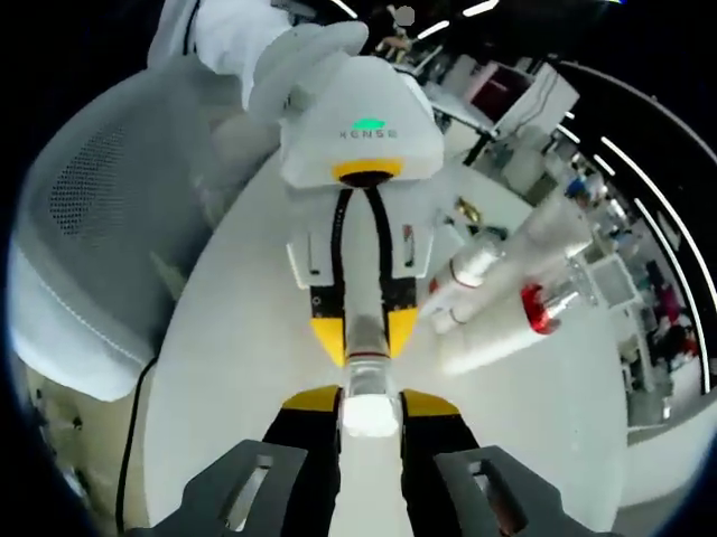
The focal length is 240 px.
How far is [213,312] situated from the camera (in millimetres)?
177

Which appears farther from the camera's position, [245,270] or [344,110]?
[245,270]

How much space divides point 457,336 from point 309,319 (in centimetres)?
14.0

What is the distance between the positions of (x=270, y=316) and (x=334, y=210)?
118 mm

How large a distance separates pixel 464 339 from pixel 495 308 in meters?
0.044

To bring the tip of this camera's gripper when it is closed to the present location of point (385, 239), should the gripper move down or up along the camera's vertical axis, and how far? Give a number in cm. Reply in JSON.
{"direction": "up", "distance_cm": 8.0}

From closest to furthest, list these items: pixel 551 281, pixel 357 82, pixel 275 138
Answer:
pixel 357 82
pixel 551 281
pixel 275 138

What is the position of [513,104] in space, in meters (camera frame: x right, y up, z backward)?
(0.391, 0.493, -0.443)

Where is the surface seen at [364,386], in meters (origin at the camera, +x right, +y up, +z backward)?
(-0.005, -0.052, -0.108)

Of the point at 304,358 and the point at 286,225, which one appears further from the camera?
the point at 286,225

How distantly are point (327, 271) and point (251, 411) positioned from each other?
5.07 inches

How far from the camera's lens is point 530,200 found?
2.741 m

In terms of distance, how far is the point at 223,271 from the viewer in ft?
0.657

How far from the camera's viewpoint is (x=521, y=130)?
9.050 feet

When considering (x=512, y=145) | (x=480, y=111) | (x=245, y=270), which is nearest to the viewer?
(x=245, y=270)

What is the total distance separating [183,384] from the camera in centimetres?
13.4

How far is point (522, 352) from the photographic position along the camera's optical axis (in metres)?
0.291

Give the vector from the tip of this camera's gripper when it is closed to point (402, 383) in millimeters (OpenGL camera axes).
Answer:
(16, -42, -82)

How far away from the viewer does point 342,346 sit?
160mm

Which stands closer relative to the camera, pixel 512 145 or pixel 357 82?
pixel 357 82

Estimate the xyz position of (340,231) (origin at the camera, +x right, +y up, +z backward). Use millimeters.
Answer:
(-21, 30, -141)

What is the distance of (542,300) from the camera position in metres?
0.139

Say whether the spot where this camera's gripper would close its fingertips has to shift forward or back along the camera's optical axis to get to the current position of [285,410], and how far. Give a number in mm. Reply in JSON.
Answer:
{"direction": "back", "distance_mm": 51}

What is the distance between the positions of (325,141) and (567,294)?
0.546ft

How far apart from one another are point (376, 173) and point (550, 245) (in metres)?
0.142

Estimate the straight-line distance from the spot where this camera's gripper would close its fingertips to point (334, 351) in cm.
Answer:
5.1

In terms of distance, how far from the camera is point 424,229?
0.486 feet
